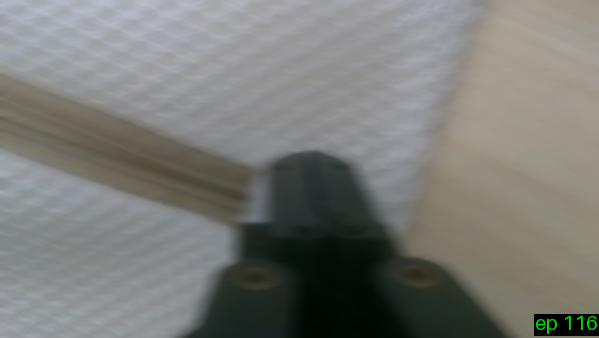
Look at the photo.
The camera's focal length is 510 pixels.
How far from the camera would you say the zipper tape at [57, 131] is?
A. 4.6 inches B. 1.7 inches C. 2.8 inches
A. 4.6 inches
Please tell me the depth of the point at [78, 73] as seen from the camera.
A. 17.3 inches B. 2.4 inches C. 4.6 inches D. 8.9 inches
C. 4.6 inches
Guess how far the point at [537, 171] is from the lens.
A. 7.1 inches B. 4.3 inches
B. 4.3 inches
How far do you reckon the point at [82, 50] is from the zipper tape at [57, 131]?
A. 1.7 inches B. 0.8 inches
B. 0.8 inches
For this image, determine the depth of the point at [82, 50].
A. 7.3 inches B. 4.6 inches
B. 4.6 inches
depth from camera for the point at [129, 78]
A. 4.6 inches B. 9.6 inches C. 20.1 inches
A. 4.6 inches
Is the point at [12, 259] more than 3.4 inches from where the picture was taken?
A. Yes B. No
A. Yes
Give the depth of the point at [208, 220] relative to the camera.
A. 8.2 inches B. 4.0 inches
B. 4.0 inches
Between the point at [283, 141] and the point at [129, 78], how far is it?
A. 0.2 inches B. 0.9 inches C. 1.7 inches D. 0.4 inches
C. 1.7 inches
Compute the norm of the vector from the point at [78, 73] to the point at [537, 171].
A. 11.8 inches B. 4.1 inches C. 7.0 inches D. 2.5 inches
B. 4.1 inches
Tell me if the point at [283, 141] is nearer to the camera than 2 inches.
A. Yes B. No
B. No
